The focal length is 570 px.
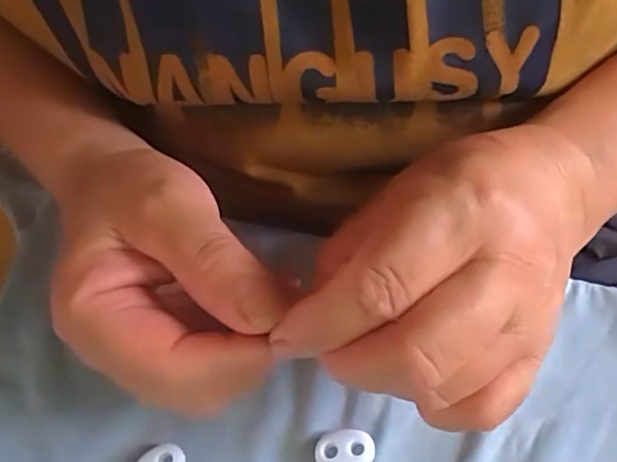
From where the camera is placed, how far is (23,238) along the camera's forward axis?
0.919 ft

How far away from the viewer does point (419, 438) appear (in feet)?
0.721

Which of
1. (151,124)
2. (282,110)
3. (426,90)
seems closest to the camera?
(426,90)

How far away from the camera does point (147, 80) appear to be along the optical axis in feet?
0.768

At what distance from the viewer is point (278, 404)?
9.13 inches

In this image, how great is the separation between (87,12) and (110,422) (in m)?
0.158

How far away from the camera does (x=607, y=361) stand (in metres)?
0.227

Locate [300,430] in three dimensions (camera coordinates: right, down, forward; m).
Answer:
(-0.002, 0.079, 0.226)

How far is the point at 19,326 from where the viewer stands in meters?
0.261

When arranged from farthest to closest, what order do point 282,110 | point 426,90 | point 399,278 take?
point 282,110, point 426,90, point 399,278

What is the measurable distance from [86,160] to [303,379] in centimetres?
12.2

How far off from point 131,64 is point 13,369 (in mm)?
135

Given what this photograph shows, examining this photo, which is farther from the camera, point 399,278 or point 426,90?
point 426,90

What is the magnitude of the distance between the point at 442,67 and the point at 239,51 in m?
0.076

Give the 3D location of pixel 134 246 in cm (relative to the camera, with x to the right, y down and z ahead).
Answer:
(-5.5, 0.5, 19.3)

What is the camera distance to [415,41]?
7.92 inches

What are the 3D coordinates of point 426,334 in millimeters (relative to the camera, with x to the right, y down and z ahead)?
(31, 27, 145)

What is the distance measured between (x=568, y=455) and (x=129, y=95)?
226 mm

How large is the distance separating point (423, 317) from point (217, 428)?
0.120 m

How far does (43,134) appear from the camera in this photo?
0.852ft

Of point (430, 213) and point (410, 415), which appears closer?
point (430, 213)

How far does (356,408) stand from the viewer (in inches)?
9.02
